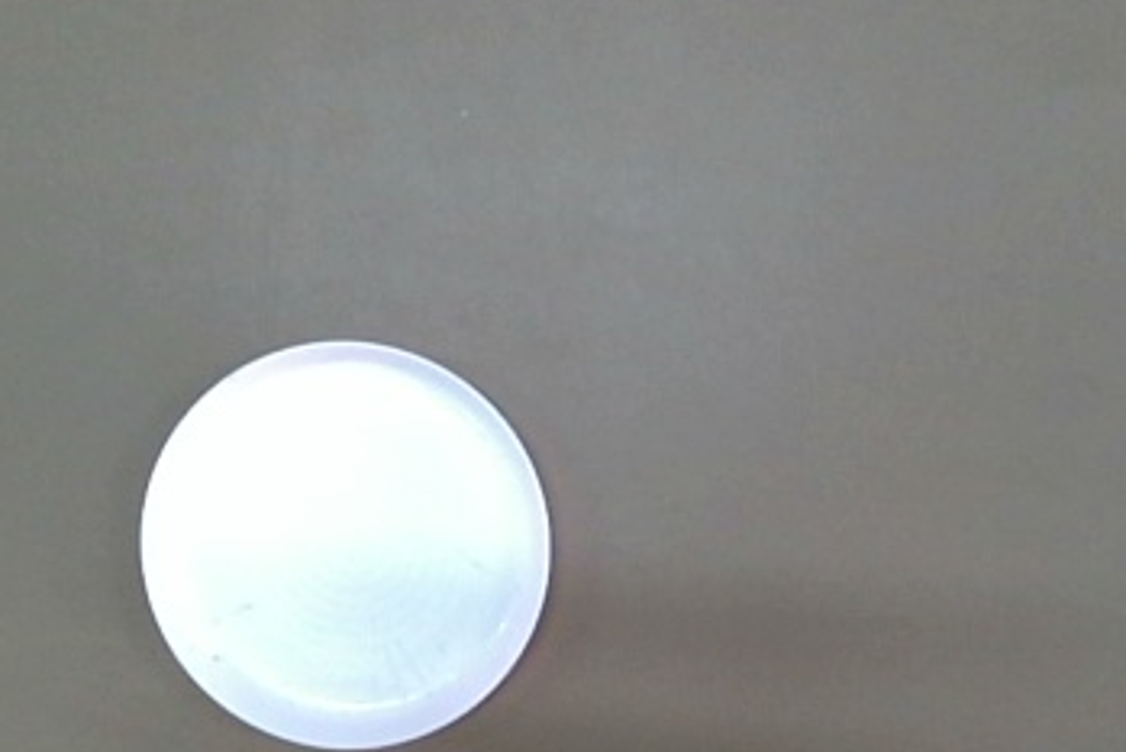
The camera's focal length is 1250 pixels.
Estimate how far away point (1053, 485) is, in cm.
56.2
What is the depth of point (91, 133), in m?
0.57
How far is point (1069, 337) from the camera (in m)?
0.56
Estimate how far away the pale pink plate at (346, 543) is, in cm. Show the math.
True span ≈ 18.7 cm
Edges: (140, 547), (550, 547)
Apparent span = 550 − 140 = 410 px
Distance = focal length × true span / apparent span = 1250 × 18.7 / 410 = 57.0 cm
